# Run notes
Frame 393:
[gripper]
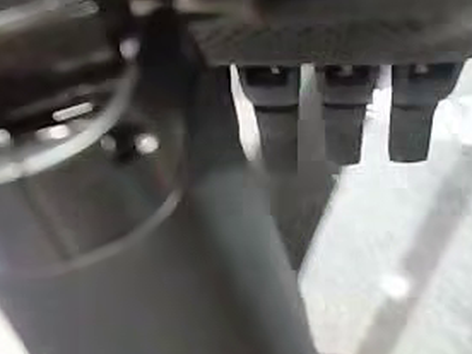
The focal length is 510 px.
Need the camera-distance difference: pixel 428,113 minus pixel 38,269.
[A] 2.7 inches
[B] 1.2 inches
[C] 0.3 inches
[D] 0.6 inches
A
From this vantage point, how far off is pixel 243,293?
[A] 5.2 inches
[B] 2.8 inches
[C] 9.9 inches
B
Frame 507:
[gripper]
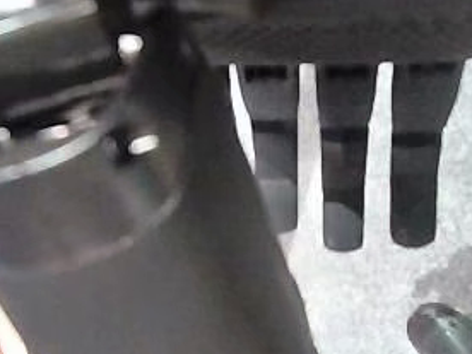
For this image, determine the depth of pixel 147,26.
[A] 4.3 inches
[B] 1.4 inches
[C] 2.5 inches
C
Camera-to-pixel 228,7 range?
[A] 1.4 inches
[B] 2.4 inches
B
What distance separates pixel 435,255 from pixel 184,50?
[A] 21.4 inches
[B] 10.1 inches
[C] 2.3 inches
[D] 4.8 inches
A
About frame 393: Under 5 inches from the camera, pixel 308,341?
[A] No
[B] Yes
B
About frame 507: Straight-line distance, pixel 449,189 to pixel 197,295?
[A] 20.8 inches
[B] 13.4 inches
A
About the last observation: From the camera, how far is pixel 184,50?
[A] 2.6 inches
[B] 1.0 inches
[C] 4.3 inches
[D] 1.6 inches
A
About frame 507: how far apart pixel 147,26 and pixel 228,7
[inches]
0.4 inches
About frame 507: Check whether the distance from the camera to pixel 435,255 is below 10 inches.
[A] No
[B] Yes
A
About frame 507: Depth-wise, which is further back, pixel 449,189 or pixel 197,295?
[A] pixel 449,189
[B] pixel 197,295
A
